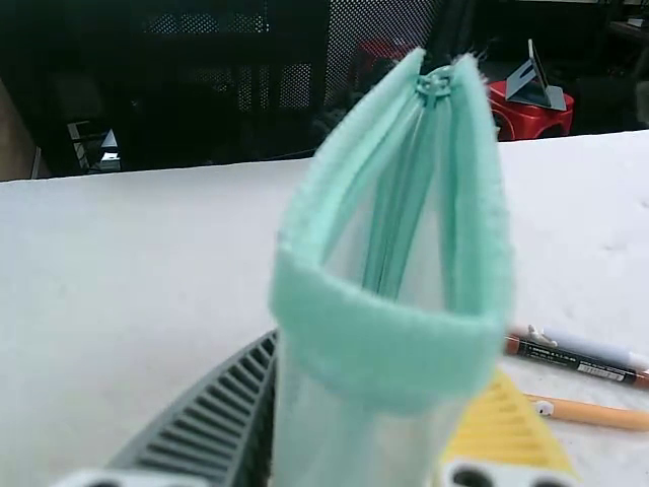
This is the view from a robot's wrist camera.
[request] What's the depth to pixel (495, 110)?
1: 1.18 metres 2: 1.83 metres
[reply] 2
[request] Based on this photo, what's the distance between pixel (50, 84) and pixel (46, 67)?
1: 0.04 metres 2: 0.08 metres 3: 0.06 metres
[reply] 3
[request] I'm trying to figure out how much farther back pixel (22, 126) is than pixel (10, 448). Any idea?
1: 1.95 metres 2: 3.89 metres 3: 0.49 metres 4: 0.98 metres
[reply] 4
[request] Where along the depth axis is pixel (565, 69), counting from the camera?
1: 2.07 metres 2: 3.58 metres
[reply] 1
